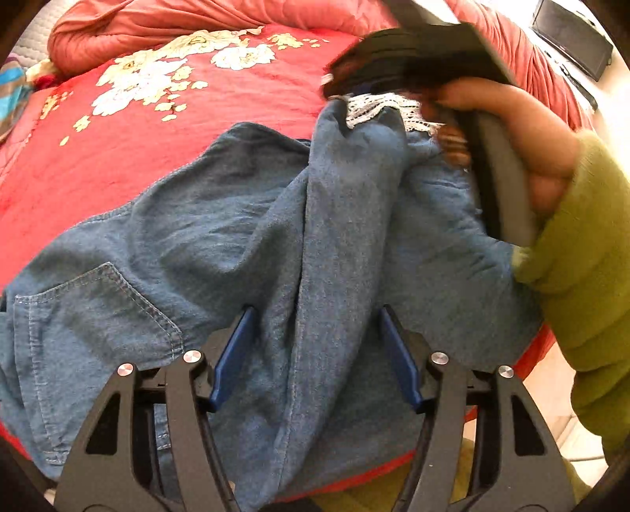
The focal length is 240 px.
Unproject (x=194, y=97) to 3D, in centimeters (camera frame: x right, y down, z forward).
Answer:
(-13.9, -17.8, 21.3)

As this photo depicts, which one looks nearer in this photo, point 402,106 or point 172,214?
point 172,214

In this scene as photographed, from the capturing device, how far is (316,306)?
0.352 feet

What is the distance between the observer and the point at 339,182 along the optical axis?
0.13 meters

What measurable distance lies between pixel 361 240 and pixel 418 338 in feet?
0.19

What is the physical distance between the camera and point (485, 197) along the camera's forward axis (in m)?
0.12

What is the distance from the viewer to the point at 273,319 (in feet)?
0.36

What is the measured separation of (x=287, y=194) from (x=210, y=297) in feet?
0.22

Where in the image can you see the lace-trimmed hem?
(378, 108)

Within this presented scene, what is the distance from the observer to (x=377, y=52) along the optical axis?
0.10 meters

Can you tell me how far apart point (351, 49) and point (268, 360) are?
0.576 ft

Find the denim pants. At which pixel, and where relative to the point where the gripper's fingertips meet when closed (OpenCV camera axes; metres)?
(221, 244), offset (-0.049, -0.038, -0.010)

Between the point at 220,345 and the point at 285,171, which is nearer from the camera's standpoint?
the point at 220,345

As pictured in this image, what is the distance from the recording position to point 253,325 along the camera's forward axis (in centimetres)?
10.6

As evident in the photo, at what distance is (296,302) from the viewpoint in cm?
11.1

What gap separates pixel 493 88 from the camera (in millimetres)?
73

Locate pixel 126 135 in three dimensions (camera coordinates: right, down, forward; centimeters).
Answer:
(-19.5, -12.0, 17.3)

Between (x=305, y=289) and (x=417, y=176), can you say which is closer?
(x=305, y=289)

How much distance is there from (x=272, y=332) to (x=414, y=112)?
0.924 feet
